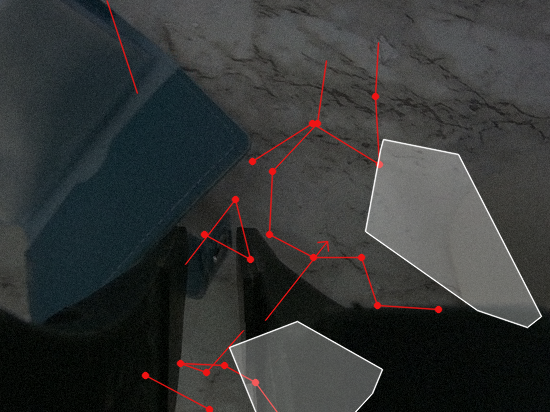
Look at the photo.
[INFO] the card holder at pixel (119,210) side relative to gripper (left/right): left
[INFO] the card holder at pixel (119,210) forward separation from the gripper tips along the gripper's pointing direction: 0.5 cm
